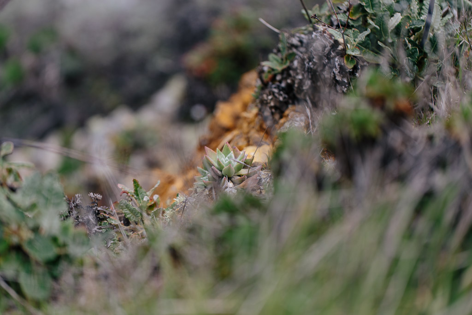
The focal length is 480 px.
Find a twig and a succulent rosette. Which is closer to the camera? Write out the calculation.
Twig: pixel (119, 222), depth: about 54.3 cm
Succulent rosette: pixel (225, 167), depth: about 60.2 cm
Depths: 54.3 < 60.2
Closer to the camera: twig
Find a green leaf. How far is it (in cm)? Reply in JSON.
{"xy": [40, 248], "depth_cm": 46.6}
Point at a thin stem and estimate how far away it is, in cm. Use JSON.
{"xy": [260, 141], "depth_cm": 59.4}
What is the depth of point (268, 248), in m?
0.428
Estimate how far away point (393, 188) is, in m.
0.427
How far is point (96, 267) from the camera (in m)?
0.476
